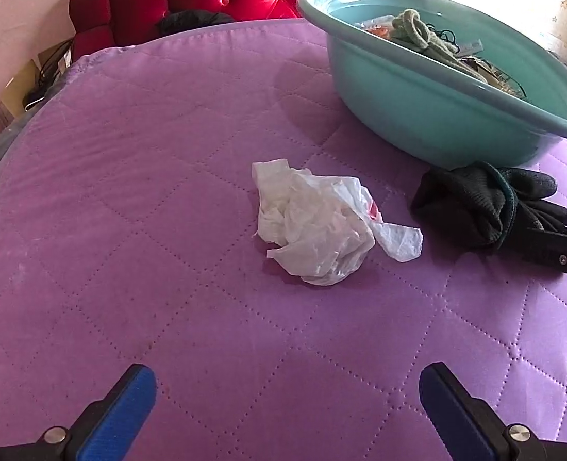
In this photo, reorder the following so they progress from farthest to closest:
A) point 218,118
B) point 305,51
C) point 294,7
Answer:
point 294,7
point 305,51
point 218,118

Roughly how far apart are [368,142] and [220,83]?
151mm

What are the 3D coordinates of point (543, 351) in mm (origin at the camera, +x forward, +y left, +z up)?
(139, -165, -69)

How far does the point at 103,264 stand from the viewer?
16.7 centimetres

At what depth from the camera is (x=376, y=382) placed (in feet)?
0.447

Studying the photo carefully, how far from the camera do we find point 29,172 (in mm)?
213

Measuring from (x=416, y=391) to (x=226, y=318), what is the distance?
0.104 m

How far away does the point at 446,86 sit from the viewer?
143 millimetres

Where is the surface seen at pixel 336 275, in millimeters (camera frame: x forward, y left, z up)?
(154, -26, -22)

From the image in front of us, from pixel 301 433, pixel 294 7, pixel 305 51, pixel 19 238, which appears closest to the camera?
pixel 301 433

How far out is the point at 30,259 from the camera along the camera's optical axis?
0.545 feet

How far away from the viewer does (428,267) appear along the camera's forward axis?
173 mm

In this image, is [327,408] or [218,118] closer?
[327,408]

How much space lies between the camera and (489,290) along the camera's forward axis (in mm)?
165

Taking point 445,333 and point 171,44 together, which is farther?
point 171,44

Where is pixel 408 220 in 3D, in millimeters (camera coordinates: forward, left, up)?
(192, -80, 8)

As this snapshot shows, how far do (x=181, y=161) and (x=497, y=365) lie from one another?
0.794 feet

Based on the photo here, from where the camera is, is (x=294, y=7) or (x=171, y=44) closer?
(x=171, y=44)

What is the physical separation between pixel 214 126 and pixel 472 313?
8.78 inches

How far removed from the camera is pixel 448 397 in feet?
0.258

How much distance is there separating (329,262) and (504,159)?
0.145m

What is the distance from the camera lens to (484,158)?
0.178 m

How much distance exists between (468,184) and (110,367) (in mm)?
218
